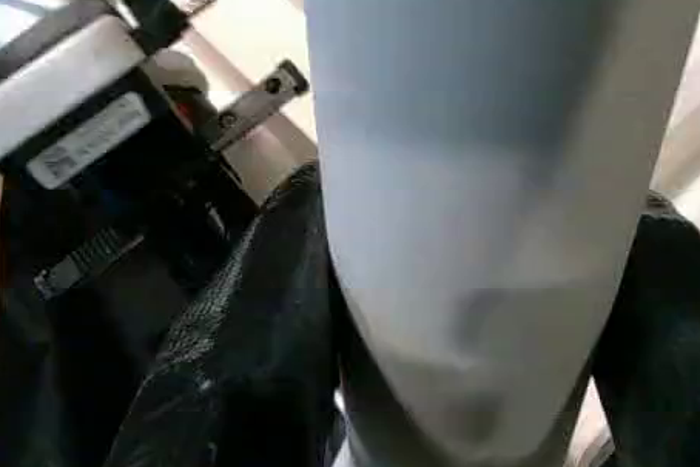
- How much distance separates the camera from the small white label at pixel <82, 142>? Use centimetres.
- Approximately 16.9 centimetres
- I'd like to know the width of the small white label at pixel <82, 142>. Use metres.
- Approximately 0.010 metres
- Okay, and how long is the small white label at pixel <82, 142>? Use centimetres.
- Approximately 3.5 centimetres
